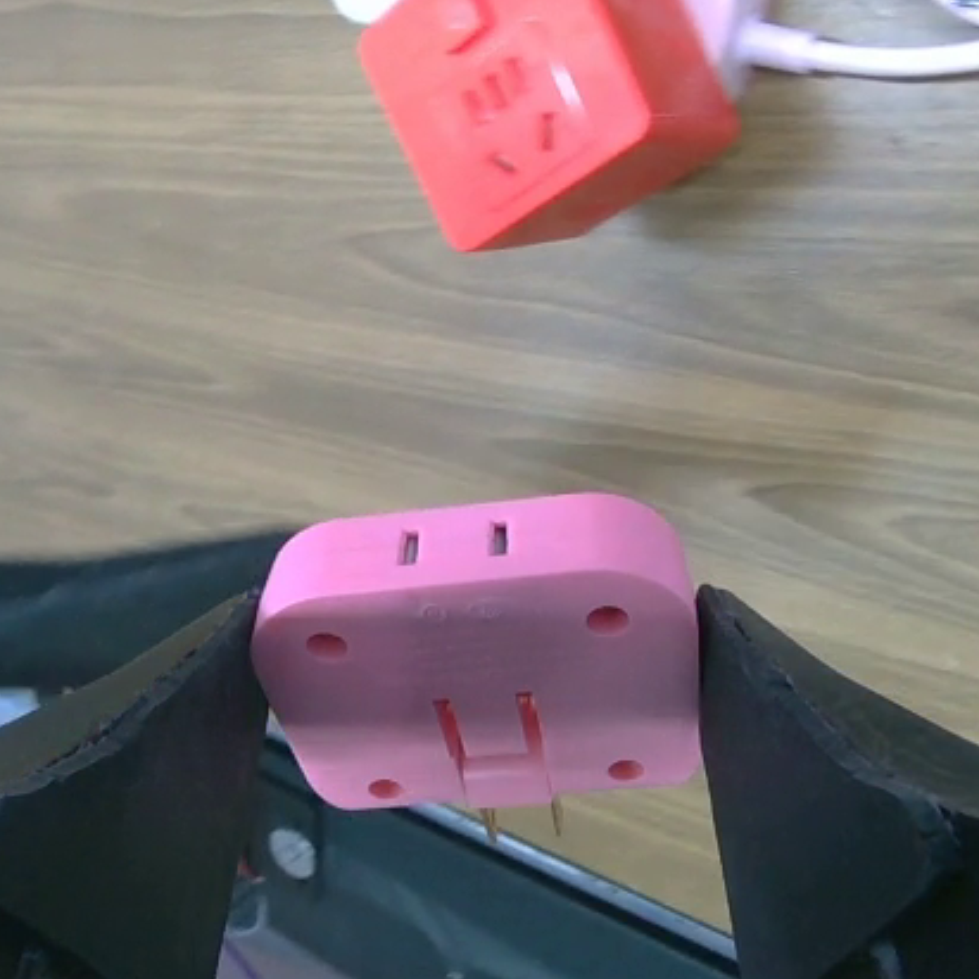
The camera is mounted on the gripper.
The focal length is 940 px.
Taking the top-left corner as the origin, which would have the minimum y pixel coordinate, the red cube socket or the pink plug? the red cube socket
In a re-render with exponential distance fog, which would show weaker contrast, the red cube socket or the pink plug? the red cube socket
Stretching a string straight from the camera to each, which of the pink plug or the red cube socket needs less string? the pink plug
